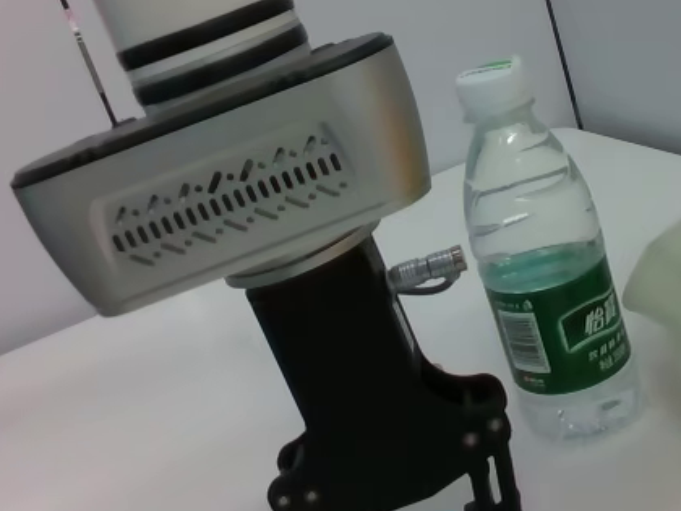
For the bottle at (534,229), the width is 2.3 inches.
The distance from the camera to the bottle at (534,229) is 17.0 inches.
